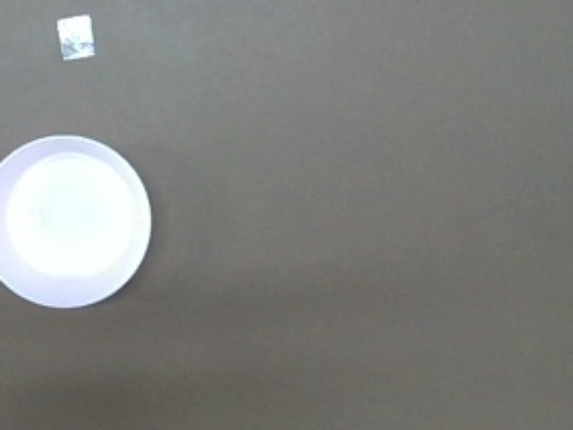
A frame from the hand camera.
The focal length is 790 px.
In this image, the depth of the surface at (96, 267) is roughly 57.4 cm.
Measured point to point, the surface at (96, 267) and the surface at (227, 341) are 11.3 cm apart.
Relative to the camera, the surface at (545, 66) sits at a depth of 62.3 cm.
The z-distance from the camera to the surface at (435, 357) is 63.2 cm.
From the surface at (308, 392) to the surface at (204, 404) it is 7.9 cm.
